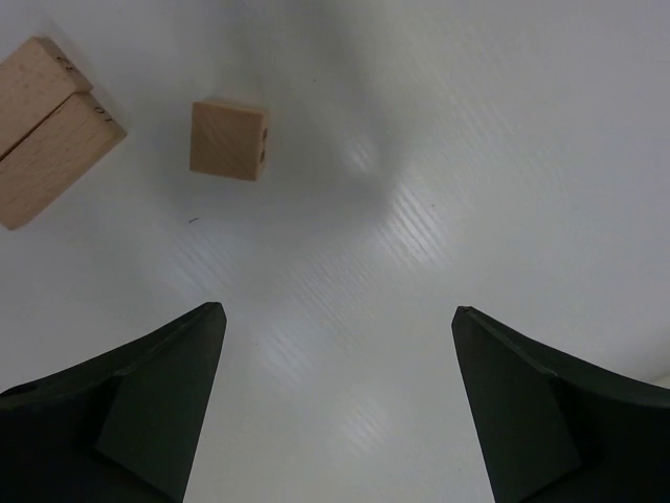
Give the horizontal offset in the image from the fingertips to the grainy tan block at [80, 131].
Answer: Left by 11.7 centimetres
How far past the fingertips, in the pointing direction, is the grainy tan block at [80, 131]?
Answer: About 8.5 centimetres
